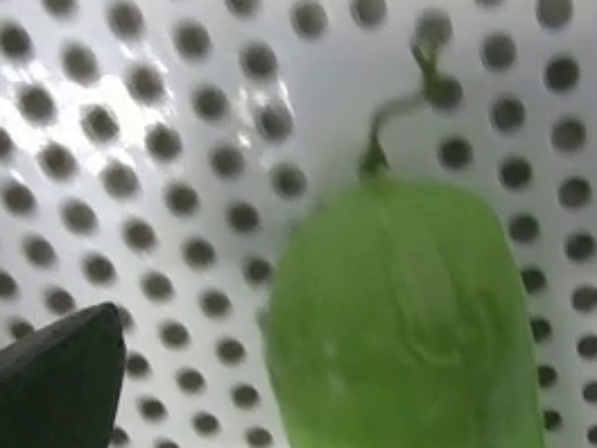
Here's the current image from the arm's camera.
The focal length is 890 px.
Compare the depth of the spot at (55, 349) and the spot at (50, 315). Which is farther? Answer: the spot at (50, 315)
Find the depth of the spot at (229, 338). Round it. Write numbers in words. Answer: nineteen centimetres
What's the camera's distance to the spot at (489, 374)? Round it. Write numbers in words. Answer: fourteen centimetres
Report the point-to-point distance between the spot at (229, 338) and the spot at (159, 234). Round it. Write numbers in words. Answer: three centimetres
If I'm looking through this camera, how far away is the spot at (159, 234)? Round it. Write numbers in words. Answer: eighteen centimetres
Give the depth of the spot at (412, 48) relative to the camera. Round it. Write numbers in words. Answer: sixteen centimetres
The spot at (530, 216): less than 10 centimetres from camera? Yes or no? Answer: no
